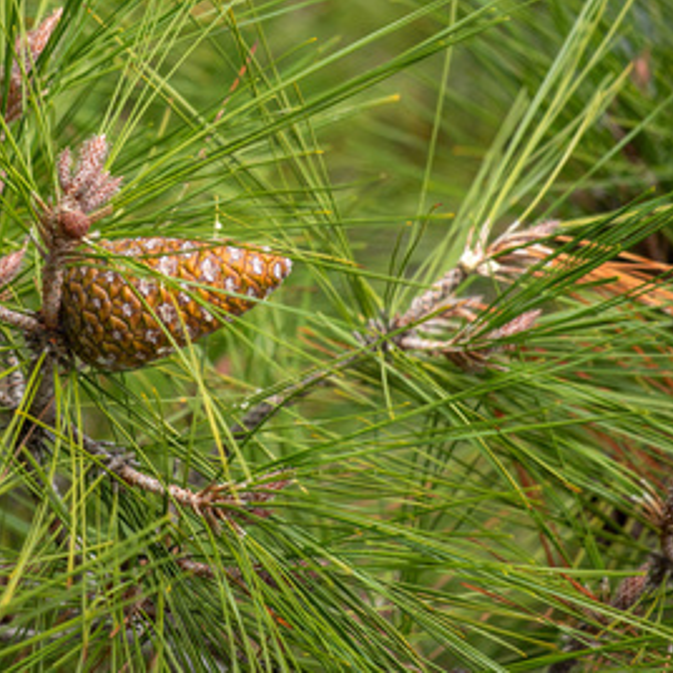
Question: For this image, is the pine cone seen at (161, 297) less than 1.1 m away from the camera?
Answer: yes

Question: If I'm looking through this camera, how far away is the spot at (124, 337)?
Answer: approx. 0.50 m

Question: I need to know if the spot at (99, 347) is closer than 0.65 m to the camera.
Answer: yes

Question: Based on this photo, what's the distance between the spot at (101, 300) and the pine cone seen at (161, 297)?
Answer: approx. 0.02 m

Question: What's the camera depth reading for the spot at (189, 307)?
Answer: approx. 0.51 m

